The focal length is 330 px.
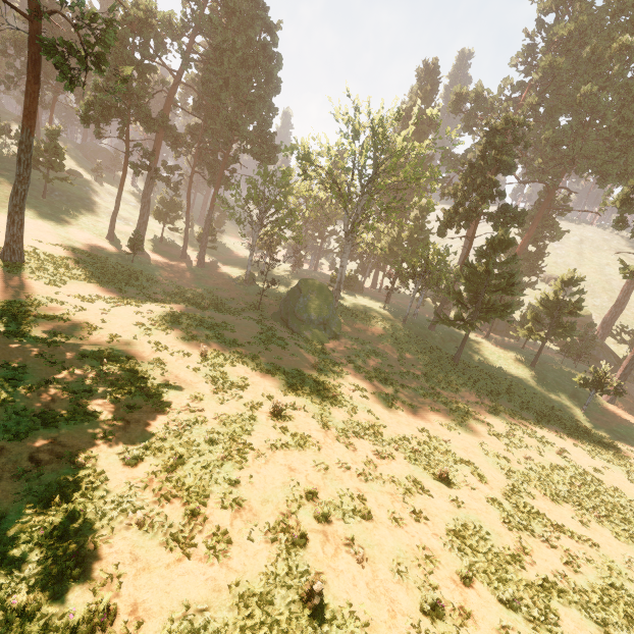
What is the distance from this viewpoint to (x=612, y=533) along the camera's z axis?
15.9 metres

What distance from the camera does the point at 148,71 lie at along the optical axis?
3754cm

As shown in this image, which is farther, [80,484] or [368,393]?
[368,393]

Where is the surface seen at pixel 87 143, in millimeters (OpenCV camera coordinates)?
(-51609, -38973, 73692)

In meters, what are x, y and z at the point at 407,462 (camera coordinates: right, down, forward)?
(4.70, 7.58, 16.93)

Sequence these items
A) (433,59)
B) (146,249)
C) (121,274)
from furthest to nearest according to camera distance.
1. (433,59)
2. (146,249)
3. (121,274)

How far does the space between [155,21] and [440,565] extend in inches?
1947

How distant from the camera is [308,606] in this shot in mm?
8402

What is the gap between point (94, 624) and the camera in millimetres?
6954

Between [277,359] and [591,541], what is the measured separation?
19.2m

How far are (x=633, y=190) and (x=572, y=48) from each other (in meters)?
27.6

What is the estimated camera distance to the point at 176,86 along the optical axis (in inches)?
1468

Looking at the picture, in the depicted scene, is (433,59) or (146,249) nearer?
(146,249)

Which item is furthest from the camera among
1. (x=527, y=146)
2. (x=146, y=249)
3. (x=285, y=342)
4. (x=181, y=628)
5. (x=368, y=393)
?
(x=146, y=249)

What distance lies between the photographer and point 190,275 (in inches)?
1575

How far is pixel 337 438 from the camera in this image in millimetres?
16516

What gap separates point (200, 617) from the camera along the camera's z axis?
765cm

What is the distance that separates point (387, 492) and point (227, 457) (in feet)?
22.9

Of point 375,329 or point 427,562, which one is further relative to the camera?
point 375,329

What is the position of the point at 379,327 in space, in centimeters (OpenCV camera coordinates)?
(715, 125, 3716)

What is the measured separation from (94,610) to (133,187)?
82.9m

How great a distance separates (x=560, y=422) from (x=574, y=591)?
70.9 ft

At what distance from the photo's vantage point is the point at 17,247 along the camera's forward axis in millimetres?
24202
